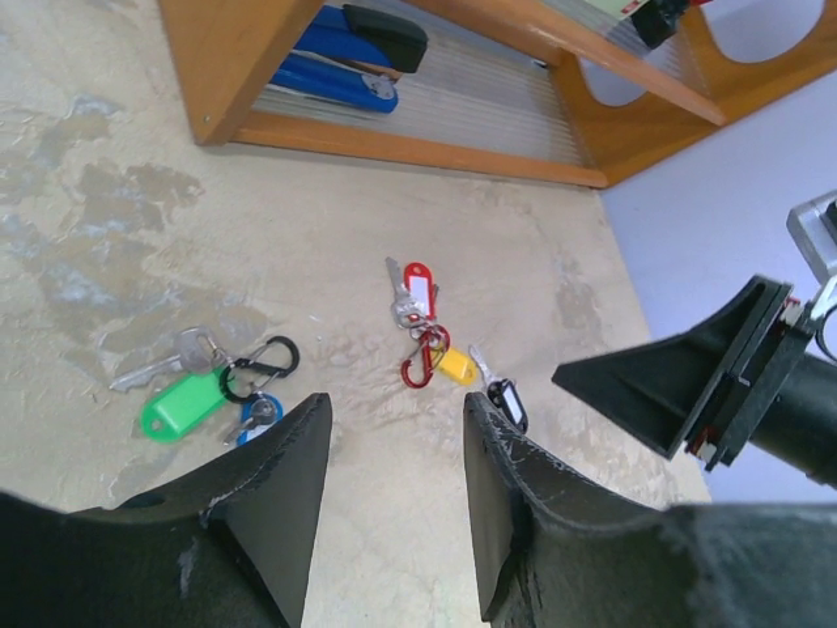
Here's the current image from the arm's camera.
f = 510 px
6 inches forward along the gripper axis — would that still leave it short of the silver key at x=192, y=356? No.
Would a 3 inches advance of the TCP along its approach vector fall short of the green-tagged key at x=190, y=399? No.
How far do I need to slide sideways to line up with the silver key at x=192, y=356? 4.3 inches left.
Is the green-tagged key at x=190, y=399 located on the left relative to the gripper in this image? Yes.
